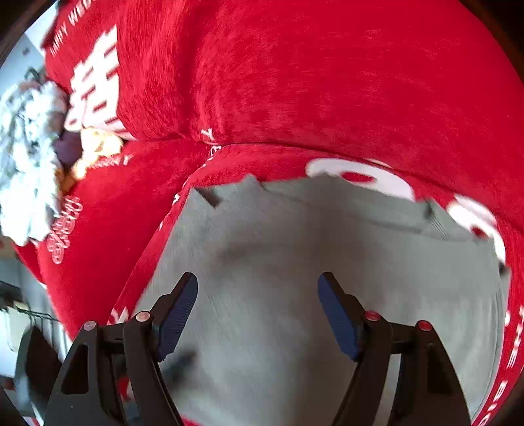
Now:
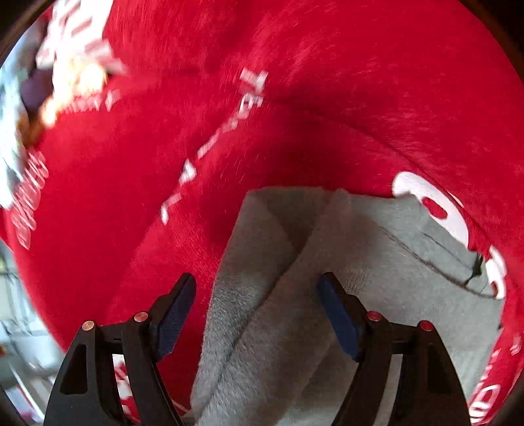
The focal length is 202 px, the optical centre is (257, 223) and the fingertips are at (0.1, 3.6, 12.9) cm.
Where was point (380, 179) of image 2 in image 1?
[294, 169]
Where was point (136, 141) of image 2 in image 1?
[144, 184]
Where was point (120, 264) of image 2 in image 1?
[128, 269]
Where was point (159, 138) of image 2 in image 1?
[158, 182]
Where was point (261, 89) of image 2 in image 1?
[213, 139]
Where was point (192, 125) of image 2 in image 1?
[179, 170]
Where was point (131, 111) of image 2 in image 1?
[140, 165]
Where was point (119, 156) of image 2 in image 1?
[133, 194]
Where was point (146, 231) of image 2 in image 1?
[148, 242]
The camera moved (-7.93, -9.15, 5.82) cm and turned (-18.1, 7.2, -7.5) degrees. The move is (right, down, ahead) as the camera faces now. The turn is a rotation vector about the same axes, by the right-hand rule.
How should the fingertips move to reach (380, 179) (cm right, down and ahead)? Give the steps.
Match in image 1: (294, 169)
Lens distortion: too large to triangulate
Estimated depth ≈ 15.1 cm
Right of the camera ≈ 10.9 cm
Down from the camera ≈ -3.9 cm
Offset = (right, down, depth) - fingertips = (10.9, -3.9, 15.1) - (0.1, 3.6, 12.9) = (10.8, -7.5, 2.2) cm
Between the fingers? no
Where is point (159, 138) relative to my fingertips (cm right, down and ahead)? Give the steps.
Match in image 1: (158, 182)
Lens distortion: large, but it has little effect on this depth
With the camera's turn undone = (158, 182) rotated by (18.1, -7.2, 7.5) degrees = (119, 83)
Shift in y = 83 - 138 = -55 px
Pixels from centre = 83 - 223 = -140 px
Depth = (focal length × move down - pixels from centre × move ahead) / shift = (202 × (-9.15) - (-140) × 5.82) / (-55) = (-1848.3 - (-814.8)) / (-55) = -1033.5 / (-55) = 18.8 cm
Right of the camera ≈ -10.6 cm
Down from the camera ≈ -9.3 cm
Offset = (right, down, depth) - fingertips = (-10.6, -9.3, 18.8) - (0.1, 3.6, 12.9) = (-10.7, -12.9, 5.9) cm
Between the fingers? no
